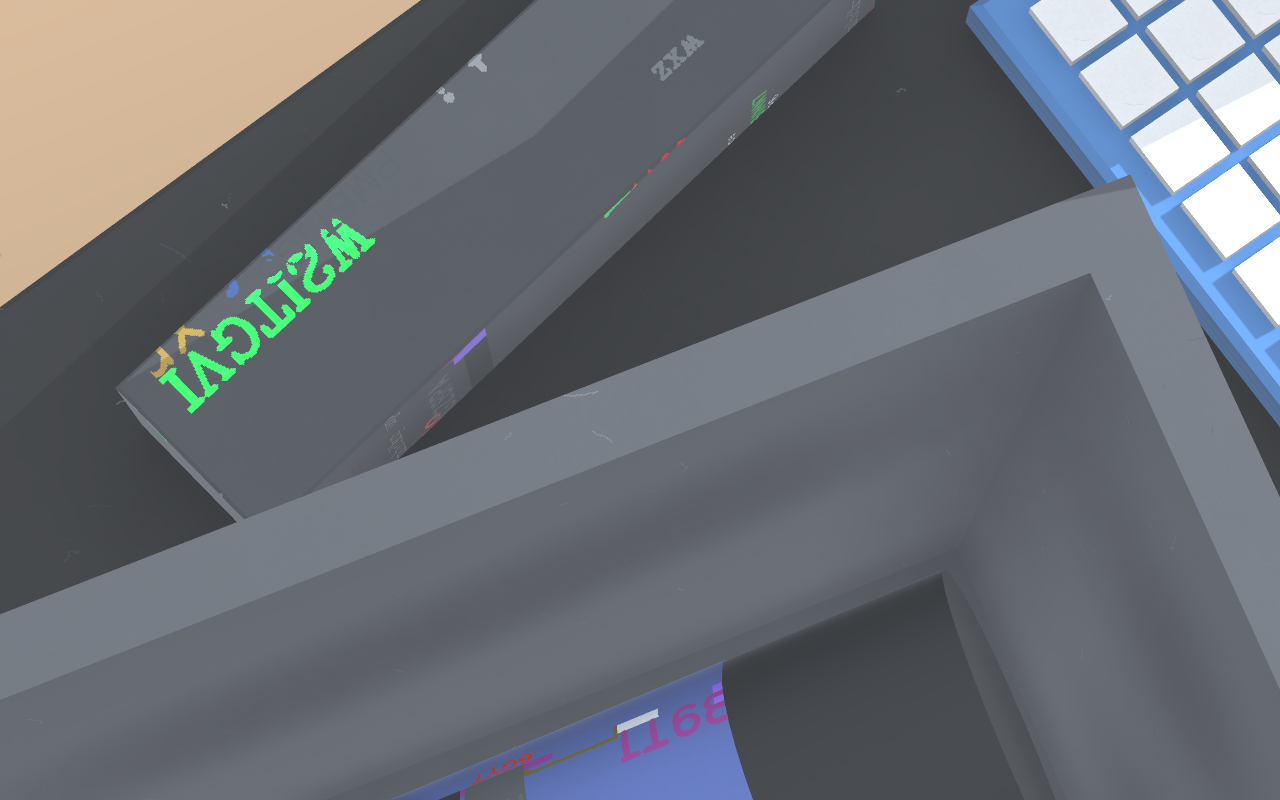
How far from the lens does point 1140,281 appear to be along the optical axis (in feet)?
1.51

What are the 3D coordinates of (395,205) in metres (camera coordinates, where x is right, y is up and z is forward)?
(-0.053, 0.042, 0.657)

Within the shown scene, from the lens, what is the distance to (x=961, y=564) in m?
0.67

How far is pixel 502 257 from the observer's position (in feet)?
2.15

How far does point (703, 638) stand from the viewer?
652 mm

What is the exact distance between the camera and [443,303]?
652 mm

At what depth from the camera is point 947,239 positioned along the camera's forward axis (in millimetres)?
692

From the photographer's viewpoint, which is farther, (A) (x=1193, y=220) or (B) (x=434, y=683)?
(A) (x=1193, y=220)

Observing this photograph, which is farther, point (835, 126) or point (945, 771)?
point (835, 126)

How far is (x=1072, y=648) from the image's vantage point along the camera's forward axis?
58.7cm

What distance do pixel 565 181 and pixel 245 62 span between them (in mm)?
547

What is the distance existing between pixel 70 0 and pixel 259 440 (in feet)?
1.41

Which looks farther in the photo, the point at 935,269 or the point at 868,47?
the point at 868,47

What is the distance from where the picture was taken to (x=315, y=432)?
645 mm

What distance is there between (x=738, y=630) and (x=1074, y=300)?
0.20 m

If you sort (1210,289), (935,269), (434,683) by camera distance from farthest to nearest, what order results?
(1210,289)
(434,683)
(935,269)

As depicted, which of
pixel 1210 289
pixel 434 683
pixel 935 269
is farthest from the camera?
pixel 1210 289

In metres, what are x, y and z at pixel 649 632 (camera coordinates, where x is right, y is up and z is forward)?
(0.002, -0.048, 0.617)

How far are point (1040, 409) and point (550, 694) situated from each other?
0.509ft

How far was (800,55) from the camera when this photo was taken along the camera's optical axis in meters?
0.69

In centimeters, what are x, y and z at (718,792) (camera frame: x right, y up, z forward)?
(1.3, -6.3, 48.3)

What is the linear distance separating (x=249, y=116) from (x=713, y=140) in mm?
578

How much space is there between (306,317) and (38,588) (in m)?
0.09
